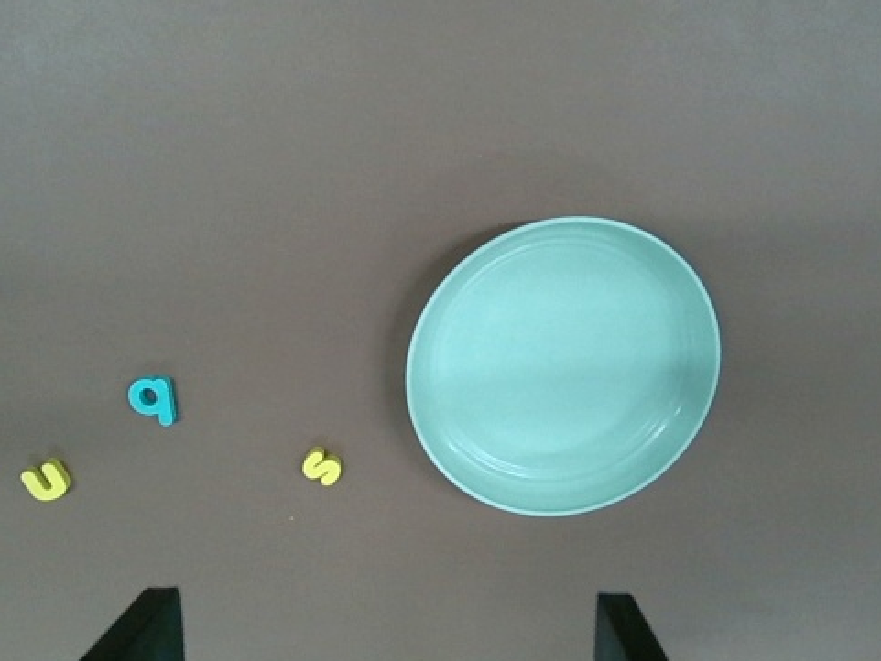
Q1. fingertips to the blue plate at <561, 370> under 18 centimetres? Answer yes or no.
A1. No.

